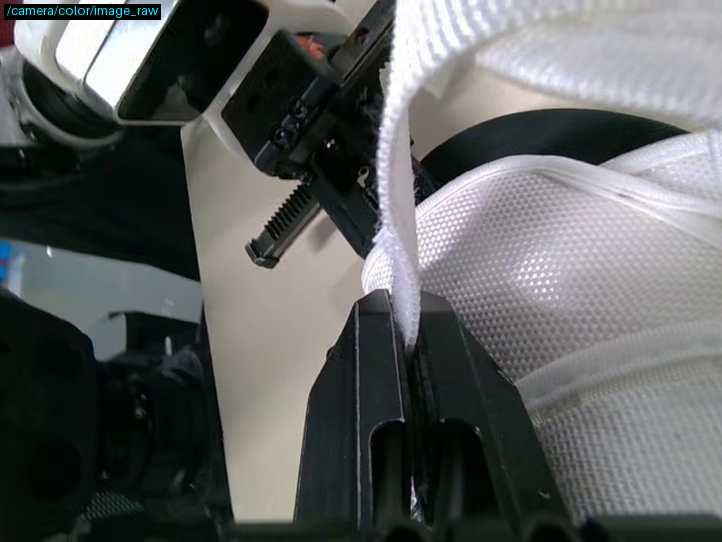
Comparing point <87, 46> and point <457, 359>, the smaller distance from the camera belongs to point <457, 359>.
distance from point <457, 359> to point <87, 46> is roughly 10.8 cm
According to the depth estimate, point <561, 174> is 10.6 cm from the camera.
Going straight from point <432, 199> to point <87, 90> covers 9.0 cm.
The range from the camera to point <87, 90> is 10.5 cm.
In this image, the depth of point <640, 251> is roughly 9.1 cm.
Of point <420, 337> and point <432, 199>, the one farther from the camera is point <432, 199>.
